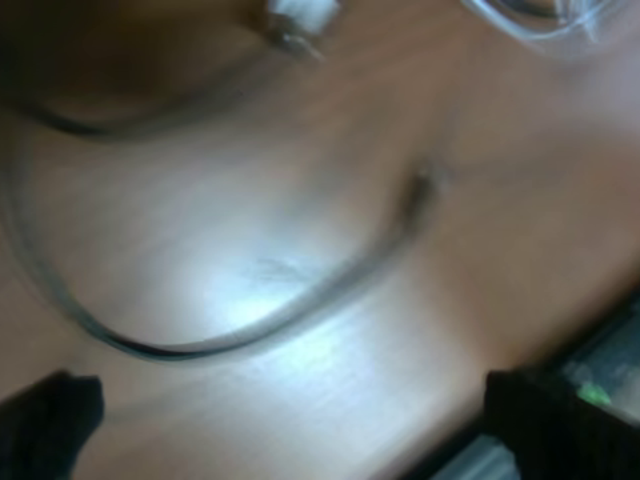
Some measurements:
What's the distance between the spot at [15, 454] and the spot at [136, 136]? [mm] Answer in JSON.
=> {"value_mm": 122}
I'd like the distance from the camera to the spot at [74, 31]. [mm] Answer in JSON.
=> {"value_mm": 146}
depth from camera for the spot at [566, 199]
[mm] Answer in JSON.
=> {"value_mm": 262}
